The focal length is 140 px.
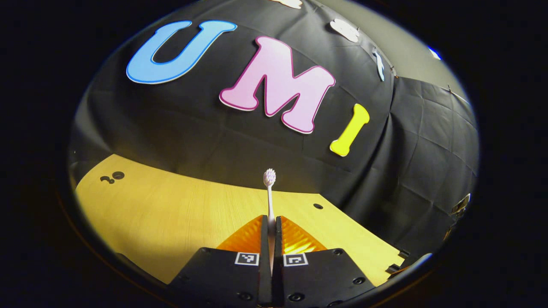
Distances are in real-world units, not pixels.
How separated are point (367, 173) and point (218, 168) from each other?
35.25 inches

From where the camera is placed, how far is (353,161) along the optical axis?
0.698 metres

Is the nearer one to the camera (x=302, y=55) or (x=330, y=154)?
(x=302, y=55)

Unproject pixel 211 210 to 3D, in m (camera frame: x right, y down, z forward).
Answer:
(-0.180, 0.173, 0.340)

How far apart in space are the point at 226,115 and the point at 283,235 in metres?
0.362

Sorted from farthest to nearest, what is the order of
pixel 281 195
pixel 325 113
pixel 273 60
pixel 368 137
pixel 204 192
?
pixel 368 137 → pixel 281 195 → pixel 325 113 → pixel 204 192 → pixel 273 60

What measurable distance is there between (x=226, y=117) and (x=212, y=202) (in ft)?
0.963

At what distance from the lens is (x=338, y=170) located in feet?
2.209

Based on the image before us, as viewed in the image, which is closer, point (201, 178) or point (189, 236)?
point (189, 236)

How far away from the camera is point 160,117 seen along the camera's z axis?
276 mm

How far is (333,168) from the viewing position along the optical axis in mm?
645

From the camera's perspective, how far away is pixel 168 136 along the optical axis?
316 millimetres

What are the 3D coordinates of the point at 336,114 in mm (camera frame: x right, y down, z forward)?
(264, -205, 507)

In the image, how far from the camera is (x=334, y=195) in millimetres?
772

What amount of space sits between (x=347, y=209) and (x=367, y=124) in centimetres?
66.5

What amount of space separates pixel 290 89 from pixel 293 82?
0.107ft

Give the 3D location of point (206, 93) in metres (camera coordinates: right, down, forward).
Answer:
(-0.183, -0.197, 0.301)

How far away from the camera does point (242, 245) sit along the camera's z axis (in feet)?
0.259

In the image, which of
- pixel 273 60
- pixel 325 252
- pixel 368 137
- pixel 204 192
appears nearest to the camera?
pixel 325 252

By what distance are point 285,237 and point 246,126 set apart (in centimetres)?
36.4

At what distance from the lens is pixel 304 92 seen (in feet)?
1.338

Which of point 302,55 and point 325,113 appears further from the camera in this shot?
point 325,113

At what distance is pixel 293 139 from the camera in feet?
1.568
